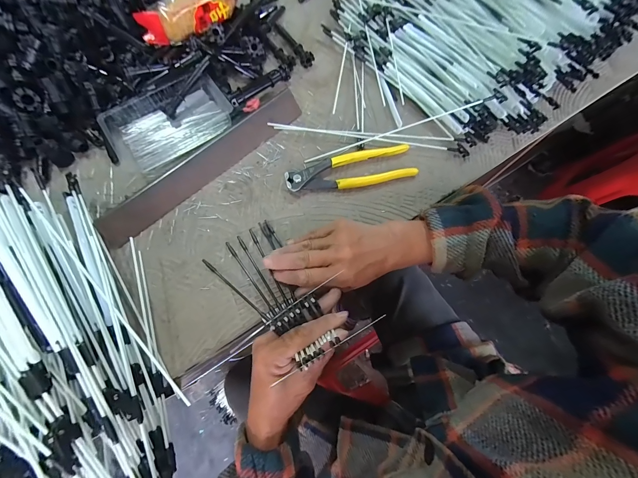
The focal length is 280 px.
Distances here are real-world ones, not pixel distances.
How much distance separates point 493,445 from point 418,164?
30.3 cm

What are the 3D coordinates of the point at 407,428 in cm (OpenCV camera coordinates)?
(11.9, 25.7, 37.9)

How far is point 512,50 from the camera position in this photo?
35.8 centimetres

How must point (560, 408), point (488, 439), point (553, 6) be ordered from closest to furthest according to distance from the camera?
point (560, 408) < point (488, 439) < point (553, 6)

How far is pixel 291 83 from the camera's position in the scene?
410 millimetres

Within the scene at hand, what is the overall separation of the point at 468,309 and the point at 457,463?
3.505 ft

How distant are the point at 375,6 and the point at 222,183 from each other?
34.9cm

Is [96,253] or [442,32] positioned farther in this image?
[442,32]

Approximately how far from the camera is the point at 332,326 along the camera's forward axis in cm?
25.3

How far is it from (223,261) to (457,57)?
406mm

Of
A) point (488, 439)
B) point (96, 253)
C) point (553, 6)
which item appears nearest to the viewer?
point (488, 439)

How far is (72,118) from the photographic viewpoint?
0.359 metres

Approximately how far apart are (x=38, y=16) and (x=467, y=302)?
1350mm

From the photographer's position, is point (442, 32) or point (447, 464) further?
point (442, 32)

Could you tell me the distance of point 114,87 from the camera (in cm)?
36.2

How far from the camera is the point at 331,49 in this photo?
0.434 metres

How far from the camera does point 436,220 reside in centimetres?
29.5

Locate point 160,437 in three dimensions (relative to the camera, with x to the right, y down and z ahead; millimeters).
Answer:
(-140, 175, 248)

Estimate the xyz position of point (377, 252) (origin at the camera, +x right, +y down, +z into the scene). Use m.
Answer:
(0.060, 0.014, 0.286)

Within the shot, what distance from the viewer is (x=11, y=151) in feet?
1.108

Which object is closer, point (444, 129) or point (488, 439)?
point (488, 439)

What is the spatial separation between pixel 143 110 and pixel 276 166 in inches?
7.54

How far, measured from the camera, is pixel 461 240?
0.288m
